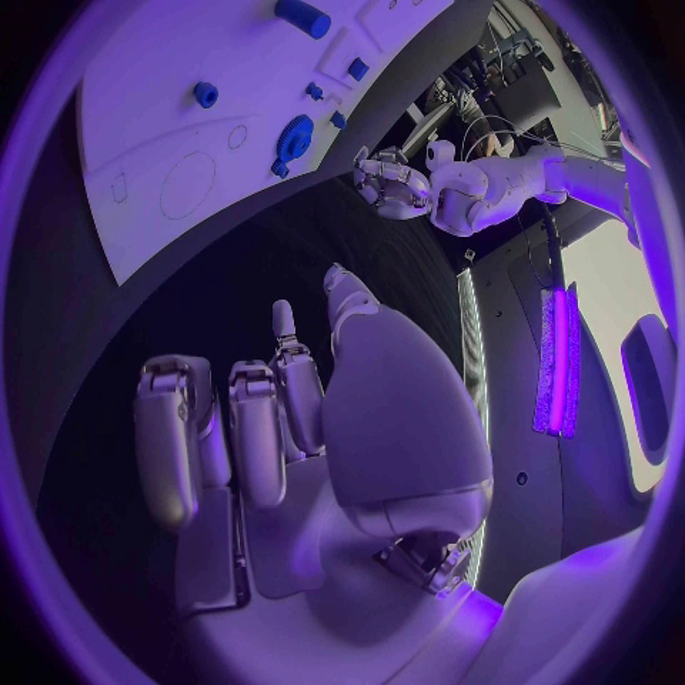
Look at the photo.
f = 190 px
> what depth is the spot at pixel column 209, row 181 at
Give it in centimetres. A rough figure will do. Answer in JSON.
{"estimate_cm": 15}
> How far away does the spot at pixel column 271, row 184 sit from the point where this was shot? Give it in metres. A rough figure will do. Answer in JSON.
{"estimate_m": 0.26}
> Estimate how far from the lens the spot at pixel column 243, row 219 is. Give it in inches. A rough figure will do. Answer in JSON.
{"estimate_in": 11}
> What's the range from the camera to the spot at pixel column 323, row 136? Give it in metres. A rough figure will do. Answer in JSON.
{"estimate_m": 0.26}
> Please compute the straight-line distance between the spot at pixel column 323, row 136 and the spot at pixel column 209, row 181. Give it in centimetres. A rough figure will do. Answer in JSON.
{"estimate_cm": 22}
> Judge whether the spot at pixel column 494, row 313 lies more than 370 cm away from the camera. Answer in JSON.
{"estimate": false}
